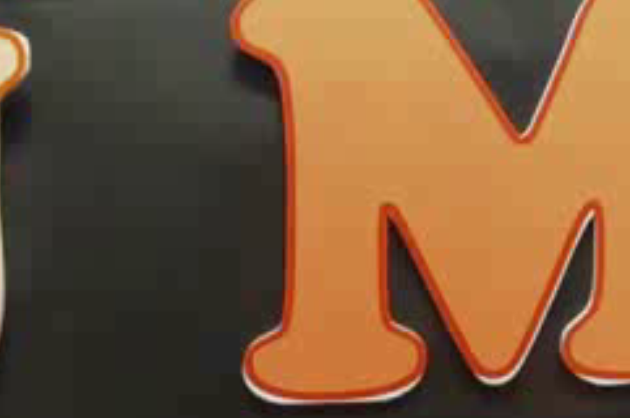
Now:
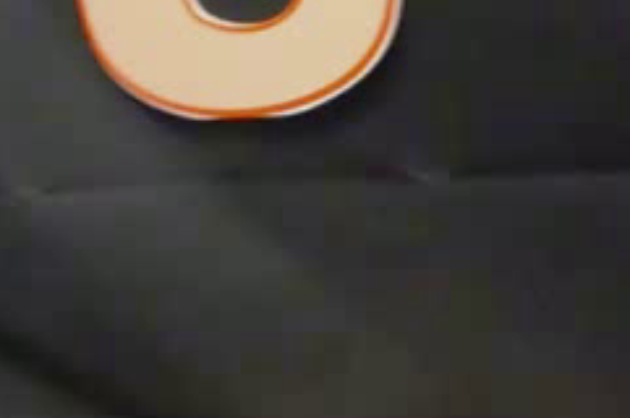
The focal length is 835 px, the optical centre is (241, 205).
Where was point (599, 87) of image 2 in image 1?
[192, 406]
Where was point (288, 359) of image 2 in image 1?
out of view
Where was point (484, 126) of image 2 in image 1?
out of view
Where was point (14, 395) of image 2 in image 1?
out of view
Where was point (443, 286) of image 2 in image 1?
out of view
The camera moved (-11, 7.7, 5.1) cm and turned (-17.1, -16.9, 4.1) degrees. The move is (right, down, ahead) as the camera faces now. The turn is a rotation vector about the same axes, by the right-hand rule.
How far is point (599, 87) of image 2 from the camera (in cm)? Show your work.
In image 1: (192, 406)
Lens distortion: too large to triangulate
Depth ≈ 54.8 cm
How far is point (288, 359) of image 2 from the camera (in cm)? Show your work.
In image 1: out of view, so can't triangulate
Depth ≈ 72.8 cm
